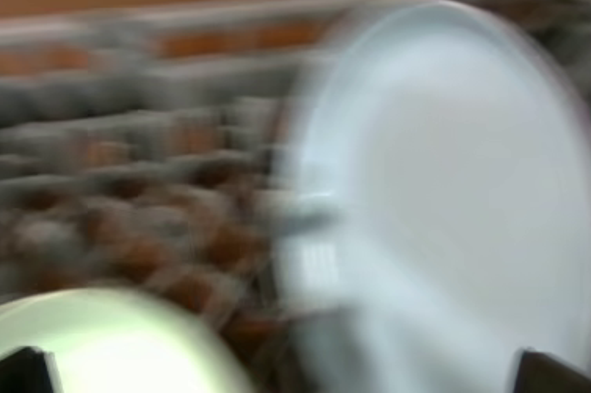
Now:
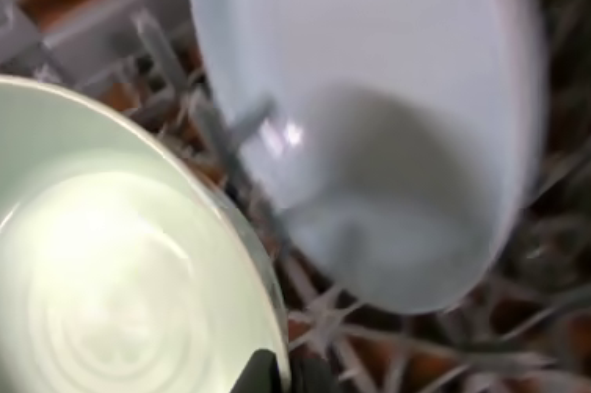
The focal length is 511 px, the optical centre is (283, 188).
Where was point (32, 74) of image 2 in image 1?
[130, 93]
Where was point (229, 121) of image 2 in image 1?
[288, 213]
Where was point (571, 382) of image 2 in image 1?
out of view
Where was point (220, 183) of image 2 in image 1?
[252, 257]
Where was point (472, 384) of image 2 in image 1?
out of view
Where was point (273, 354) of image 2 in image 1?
on the gripper
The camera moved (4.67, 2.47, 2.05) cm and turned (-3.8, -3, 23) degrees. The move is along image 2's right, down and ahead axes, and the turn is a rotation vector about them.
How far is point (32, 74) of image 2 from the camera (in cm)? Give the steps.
Same point in image 1: (130, 93)
Lens distortion: small
With the camera's turn undone = (130, 93) rotated by (3.8, 3, -23) degrees = (125, 122)
Disparity in x = 125 - 32 = 93 px
Pixels from centre = 125 - 283 = -158 px
Depth = (focal length * move right - pixels from centre * move ahead) / disparity = (511 * 4.67 - (-158) * 2.05) / 93 = (2386.37 - (-323.9)) / 93 = 2710.27 / 93 = 29.1 cm
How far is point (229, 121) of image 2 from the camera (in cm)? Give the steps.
Same point in image 1: (288, 213)
Lens distortion: small
With the camera's turn undone = (288, 213) rotated by (3.8, 3, -23) degrees = (317, 171)
Disparity in x = 317 - 229 = 88 px
Pixels from centre = 317 - 283 = 34 px
Depth = (focal length * move right - pixels from centre * move ahead) / disparity = (511 * 4.67 - 34 * 2.05) / 88 = (2386.37 - 69.7) / 88 = 2316.67 / 88 = 26.3 cm
